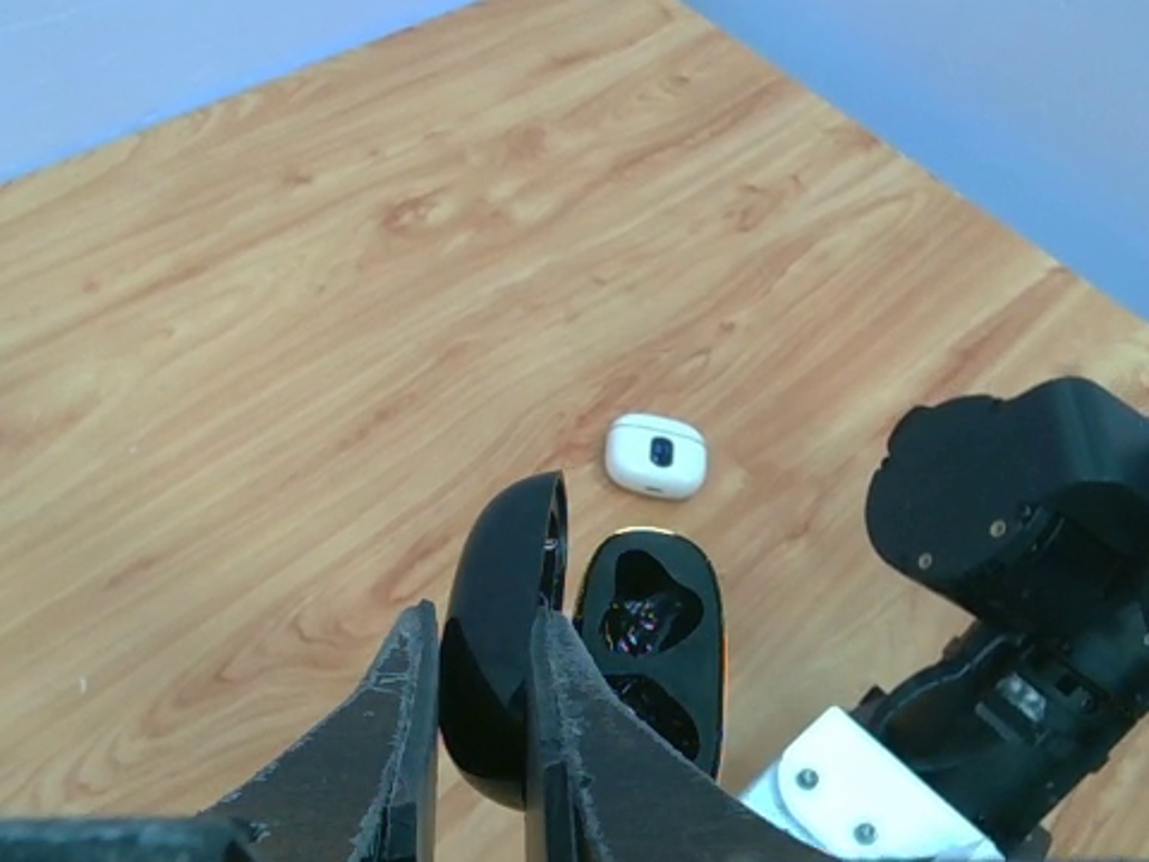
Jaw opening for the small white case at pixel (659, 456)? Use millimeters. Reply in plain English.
I'd put it at 52 millimetres.
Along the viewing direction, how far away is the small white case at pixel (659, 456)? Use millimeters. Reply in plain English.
Approximately 541 millimetres.
